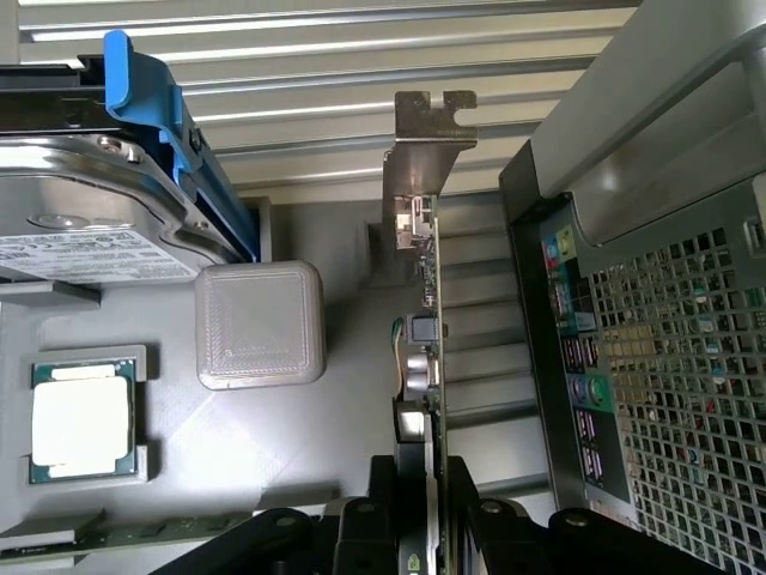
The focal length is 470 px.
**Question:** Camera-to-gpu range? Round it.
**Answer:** 0.13 m.

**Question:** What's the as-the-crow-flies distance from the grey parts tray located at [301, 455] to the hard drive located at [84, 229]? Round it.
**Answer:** 0.15 m.

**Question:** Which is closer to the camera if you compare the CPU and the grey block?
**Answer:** The grey block.

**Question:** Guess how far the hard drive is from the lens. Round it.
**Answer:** 0.14 m.

